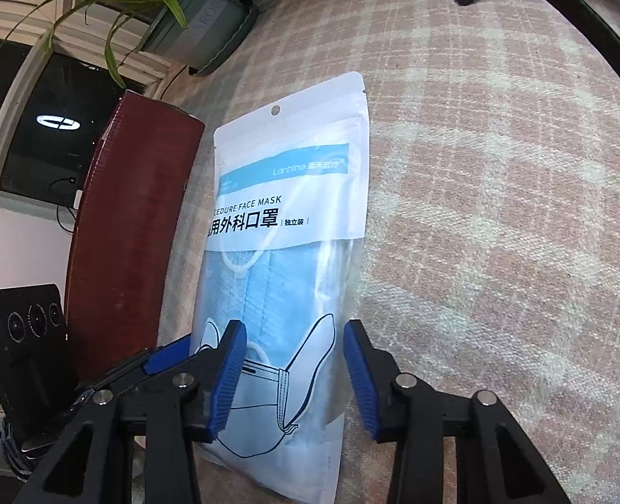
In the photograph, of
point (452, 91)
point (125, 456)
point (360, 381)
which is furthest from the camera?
point (452, 91)

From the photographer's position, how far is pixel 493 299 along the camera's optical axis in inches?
3.52

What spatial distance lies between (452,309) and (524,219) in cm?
4.7

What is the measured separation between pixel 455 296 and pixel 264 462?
12.3 cm

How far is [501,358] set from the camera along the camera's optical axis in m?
0.082

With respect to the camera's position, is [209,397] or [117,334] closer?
[209,397]

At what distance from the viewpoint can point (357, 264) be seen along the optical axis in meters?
0.130

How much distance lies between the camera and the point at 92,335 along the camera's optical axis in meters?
0.198

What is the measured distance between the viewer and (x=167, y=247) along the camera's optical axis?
260 mm

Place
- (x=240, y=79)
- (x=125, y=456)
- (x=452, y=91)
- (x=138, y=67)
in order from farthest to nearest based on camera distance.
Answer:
(x=138, y=67), (x=240, y=79), (x=452, y=91), (x=125, y=456)

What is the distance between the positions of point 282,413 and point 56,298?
18.7cm

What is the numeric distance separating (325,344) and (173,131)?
0.256 metres

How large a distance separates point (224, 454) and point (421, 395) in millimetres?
129

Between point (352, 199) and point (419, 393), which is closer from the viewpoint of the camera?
point (419, 393)

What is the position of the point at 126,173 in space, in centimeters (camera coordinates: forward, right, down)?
(21.4, -17.2, -7.6)

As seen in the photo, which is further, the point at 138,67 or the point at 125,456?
the point at 138,67

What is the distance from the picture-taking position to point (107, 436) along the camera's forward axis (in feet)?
0.144

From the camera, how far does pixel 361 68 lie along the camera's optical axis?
0.149 meters

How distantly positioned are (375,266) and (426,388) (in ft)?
0.209

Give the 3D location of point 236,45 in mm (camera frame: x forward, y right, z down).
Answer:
(278, -90, -267)

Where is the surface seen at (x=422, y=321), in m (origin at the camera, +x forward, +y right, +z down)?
(0.106, 0.047, 0.028)

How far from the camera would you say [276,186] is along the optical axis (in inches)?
5.68

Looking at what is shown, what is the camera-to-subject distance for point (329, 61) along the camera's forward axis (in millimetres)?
168
